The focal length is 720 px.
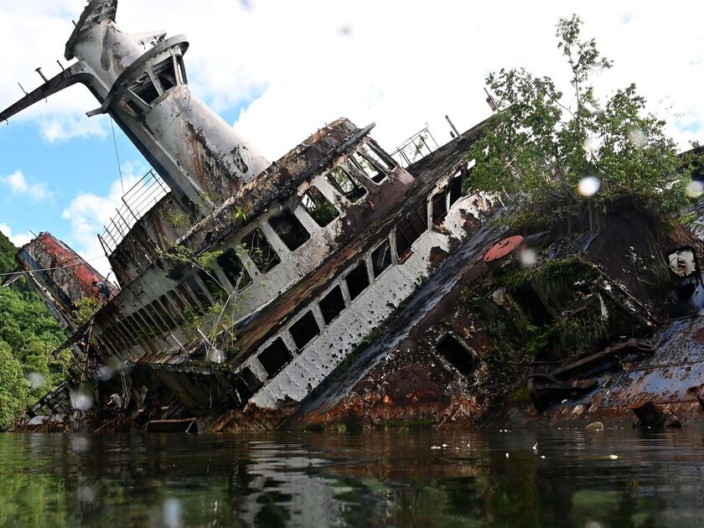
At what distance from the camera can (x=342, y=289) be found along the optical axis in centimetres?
1463

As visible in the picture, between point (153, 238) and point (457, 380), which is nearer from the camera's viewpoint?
point (457, 380)

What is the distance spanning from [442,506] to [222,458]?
3098mm

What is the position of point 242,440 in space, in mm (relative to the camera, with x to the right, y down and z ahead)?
(-1432, 2308, 9393)

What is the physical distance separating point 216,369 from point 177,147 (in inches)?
385

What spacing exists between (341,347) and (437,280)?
255 centimetres

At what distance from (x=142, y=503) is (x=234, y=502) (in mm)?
323

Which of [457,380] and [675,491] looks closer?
[675,491]

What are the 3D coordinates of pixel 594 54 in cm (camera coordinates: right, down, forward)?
(453, -390, 1351)

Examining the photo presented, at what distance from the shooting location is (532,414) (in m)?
11.0

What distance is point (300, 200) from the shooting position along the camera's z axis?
16983 millimetres

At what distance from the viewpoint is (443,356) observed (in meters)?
12.9

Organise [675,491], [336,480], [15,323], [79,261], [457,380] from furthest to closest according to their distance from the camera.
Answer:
[15,323] > [79,261] > [457,380] > [336,480] > [675,491]

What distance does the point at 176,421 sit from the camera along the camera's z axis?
14.5 metres

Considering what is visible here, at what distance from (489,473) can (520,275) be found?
952cm

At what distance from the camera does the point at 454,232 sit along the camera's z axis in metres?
17.4

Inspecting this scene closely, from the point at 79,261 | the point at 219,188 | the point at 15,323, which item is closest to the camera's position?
the point at 219,188

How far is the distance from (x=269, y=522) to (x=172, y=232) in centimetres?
2023

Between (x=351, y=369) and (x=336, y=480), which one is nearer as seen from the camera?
(x=336, y=480)

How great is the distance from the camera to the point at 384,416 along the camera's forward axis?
39.5 feet

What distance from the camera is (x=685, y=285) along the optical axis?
39.7 ft

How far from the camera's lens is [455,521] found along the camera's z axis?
6.70 ft

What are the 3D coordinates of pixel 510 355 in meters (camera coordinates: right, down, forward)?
(2.81, 1.62, 12.76)
